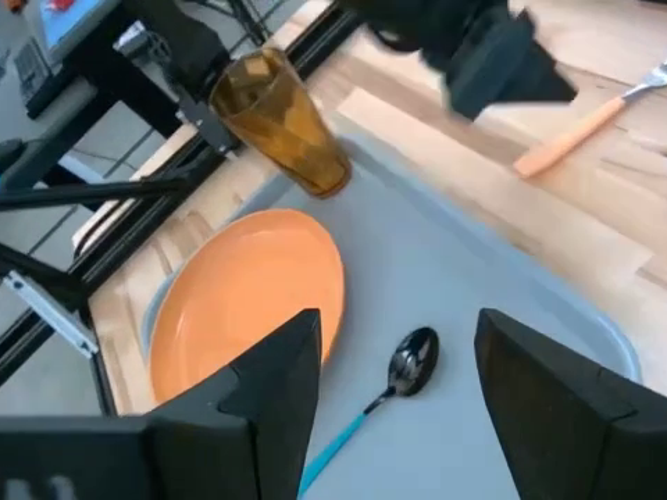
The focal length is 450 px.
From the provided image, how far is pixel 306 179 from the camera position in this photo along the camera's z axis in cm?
51.3

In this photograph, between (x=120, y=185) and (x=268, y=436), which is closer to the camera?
(x=268, y=436)

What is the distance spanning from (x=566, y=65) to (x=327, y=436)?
1.448 feet

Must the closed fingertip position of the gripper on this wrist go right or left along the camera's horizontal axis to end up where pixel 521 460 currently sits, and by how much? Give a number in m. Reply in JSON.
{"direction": "right", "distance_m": 0.018}

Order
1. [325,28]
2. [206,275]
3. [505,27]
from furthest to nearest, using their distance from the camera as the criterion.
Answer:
[325,28] → [206,275] → [505,27]

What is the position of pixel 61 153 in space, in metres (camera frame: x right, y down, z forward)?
(-0.663, -0.236, 1.126)

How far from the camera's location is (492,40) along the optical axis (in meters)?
0.242

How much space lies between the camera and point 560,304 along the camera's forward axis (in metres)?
0.340

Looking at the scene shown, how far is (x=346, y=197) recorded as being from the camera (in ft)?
1.746

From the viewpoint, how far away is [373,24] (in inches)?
11.42

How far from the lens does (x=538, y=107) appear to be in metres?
0.449

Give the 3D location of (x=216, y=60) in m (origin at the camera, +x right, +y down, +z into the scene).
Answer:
(-0.151, -0.246, 0.587)

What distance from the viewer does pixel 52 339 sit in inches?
28.46

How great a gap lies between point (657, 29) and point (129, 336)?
2.344 feet

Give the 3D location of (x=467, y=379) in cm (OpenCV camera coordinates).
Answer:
(10.8, 10.4, 35.2)

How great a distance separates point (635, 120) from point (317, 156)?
0.307 metres

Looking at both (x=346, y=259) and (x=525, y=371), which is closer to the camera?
(x=525, y=371)

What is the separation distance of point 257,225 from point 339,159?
0.128 meters

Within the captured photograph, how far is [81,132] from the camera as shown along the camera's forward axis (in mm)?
1139

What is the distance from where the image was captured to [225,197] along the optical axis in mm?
674

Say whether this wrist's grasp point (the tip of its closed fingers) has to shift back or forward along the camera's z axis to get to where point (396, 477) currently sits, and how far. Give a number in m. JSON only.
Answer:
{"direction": "forward", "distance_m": 0.238}

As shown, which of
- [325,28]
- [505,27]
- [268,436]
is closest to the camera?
[268,436]

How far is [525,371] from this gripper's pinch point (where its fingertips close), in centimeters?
3.7

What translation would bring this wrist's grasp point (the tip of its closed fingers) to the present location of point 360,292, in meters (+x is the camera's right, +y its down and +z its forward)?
(0.011, 0.024, 0.346)

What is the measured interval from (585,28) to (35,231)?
2136mm

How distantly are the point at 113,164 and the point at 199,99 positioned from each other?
6.444 feet

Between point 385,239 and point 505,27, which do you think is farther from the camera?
point 385,239
